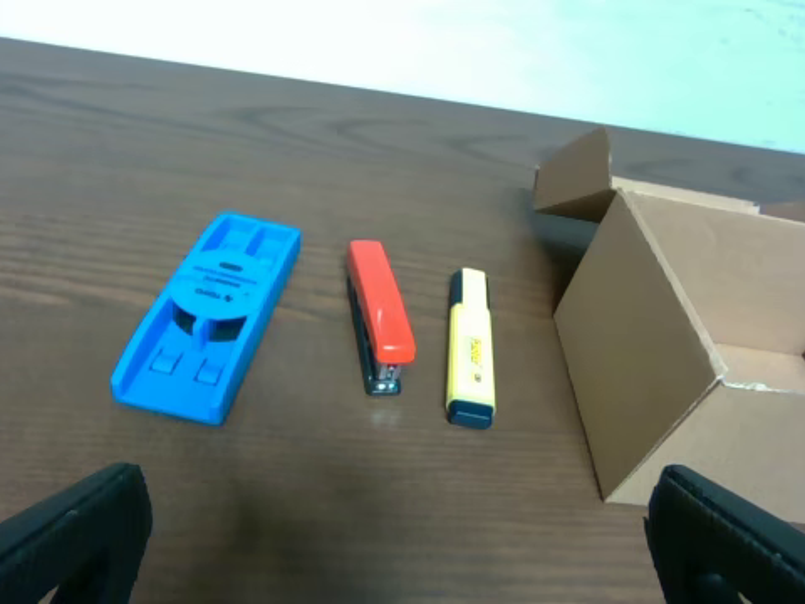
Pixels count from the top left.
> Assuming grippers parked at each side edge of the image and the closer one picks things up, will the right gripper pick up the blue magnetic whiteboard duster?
no
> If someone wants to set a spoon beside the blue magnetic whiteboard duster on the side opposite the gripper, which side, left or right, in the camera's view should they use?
left
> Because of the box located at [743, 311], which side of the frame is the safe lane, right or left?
left
